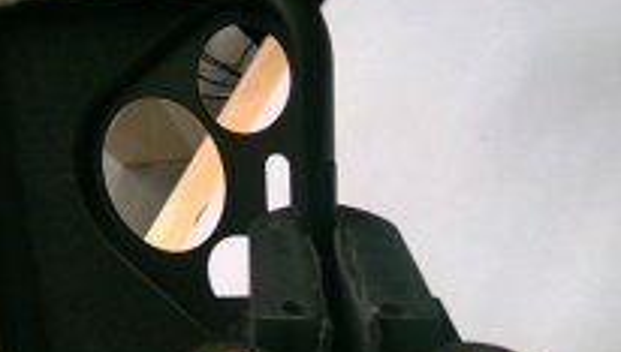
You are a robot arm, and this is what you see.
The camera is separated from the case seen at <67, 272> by 6.4 inches.
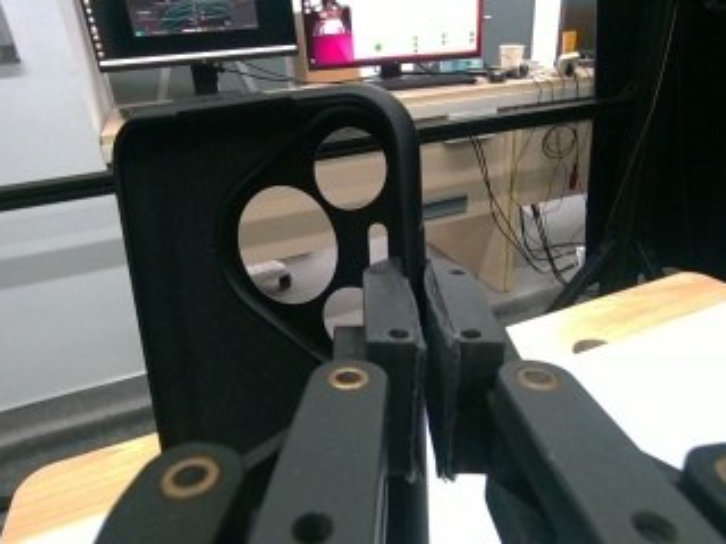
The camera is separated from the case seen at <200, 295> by 6.3 inches.
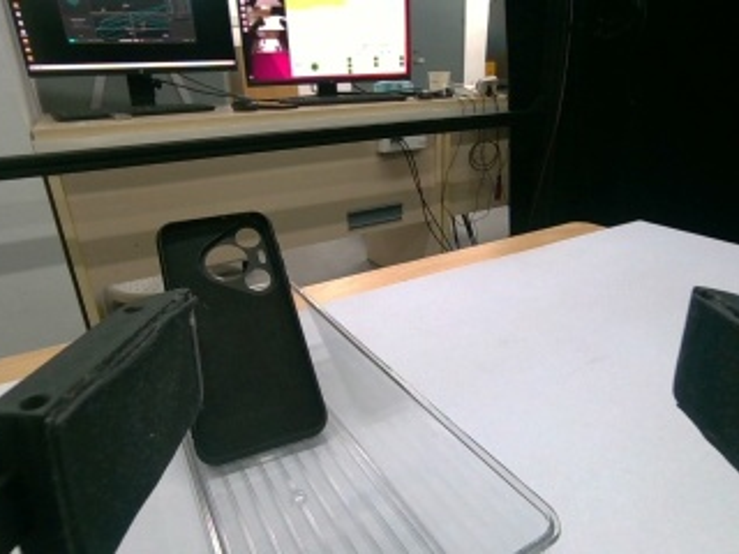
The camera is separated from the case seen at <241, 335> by 12.7 inches.
